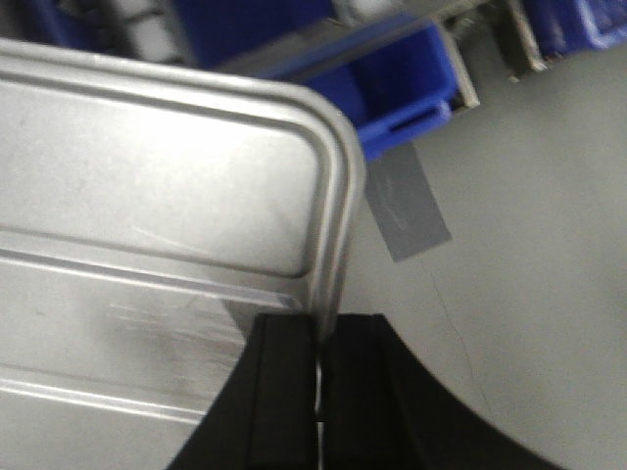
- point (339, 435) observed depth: 7.7 cm
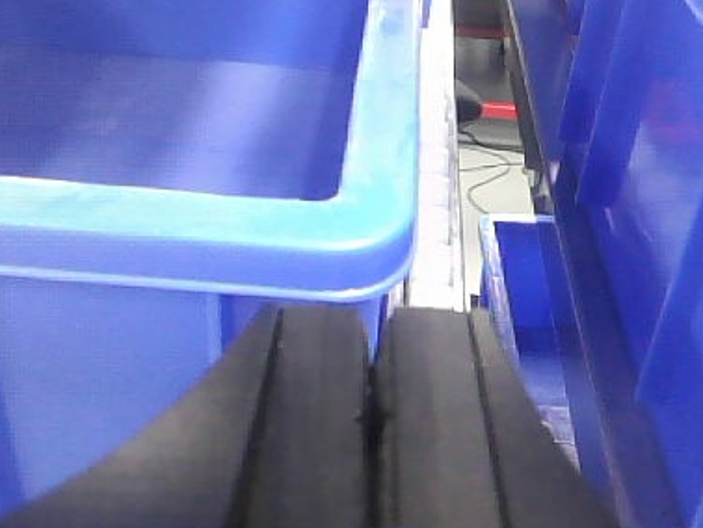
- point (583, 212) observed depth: 50.5 cm
